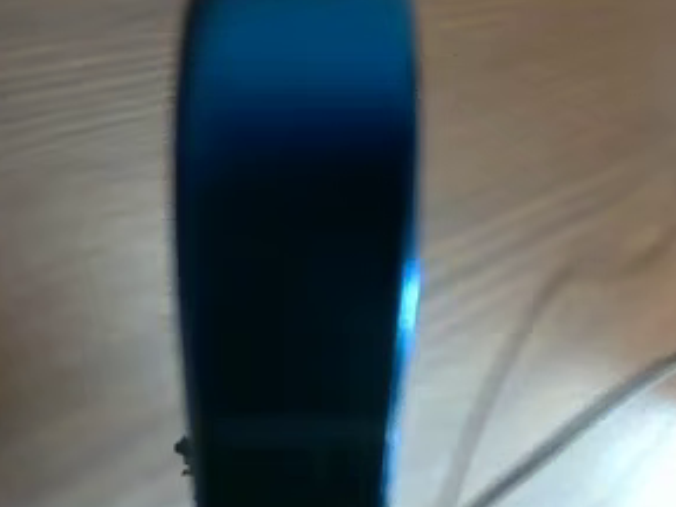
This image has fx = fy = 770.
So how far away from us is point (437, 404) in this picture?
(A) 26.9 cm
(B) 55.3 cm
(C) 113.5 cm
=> (A) 26.9 cm
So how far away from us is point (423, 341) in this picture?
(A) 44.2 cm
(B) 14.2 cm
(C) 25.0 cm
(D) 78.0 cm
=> (C) 25.0 cm
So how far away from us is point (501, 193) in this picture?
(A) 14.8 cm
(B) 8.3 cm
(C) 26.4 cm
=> (C) 26.4 cm
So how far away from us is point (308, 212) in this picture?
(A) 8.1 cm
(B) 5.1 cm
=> (B) 5.1 cm
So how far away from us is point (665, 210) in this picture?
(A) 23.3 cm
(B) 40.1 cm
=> (B) 40.1 cm
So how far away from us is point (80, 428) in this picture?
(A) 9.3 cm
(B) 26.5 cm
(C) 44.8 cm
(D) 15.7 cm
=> (D) 15.7 cm
